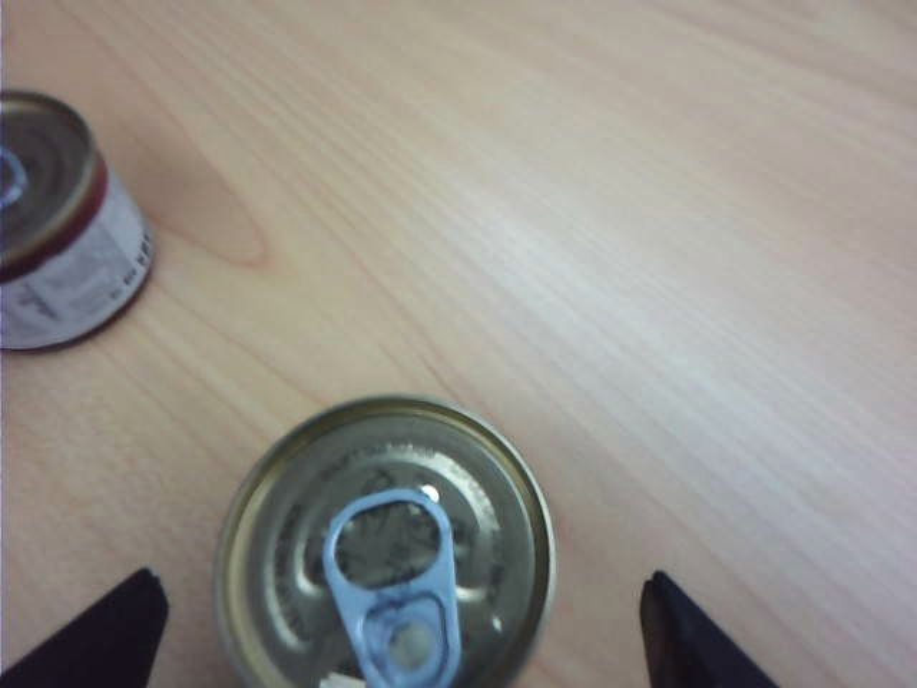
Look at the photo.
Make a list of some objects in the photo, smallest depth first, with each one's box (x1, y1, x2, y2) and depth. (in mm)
- metal tin can: [215, 396, 554, 688]; 107 mm
- metal tin can: [0, 90, 153, 350]; 150 mm

